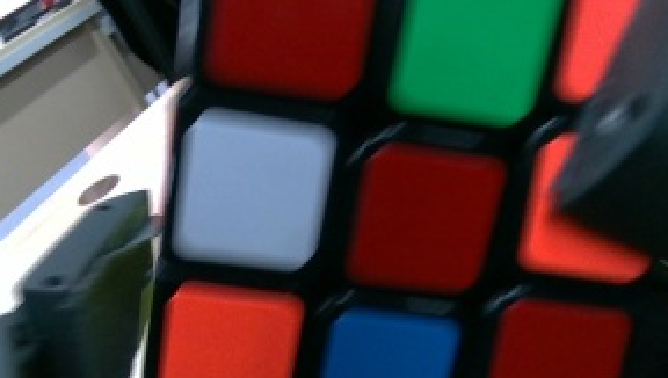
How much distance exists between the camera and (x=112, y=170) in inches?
20.01

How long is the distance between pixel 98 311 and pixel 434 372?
57 mm

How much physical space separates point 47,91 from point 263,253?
1.711 m

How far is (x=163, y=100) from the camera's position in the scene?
0.627 metres

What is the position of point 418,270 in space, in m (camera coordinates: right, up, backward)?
(0.014, -0.014, -0.085)

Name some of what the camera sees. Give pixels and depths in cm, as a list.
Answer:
- cube (270,193): 8.1 cm

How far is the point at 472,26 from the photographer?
7.8 centimetres

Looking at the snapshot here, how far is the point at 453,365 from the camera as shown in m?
0.088

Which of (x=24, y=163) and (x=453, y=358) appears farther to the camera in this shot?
(x=24, y=163)

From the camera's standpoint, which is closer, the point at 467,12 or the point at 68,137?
the point at 467,12

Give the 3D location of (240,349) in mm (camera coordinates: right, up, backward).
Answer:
(-16, -27, -83)

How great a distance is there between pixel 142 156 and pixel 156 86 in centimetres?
145.2

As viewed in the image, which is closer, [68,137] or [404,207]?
[404,207]

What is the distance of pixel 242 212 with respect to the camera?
3.17 inches

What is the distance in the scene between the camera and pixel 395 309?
0.086 metres

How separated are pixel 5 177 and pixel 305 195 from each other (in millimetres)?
1641

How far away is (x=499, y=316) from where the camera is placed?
8.6 centimetres

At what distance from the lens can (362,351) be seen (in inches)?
3.38
